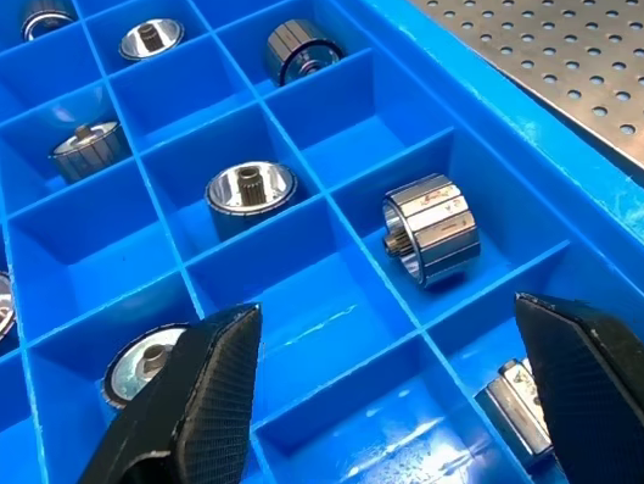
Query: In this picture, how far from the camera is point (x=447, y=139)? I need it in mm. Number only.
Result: 165
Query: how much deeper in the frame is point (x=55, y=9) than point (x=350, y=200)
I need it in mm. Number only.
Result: 93
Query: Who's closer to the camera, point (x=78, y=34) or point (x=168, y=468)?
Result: point (x=168, y=468)
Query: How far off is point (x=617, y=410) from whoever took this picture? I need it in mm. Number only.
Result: 67
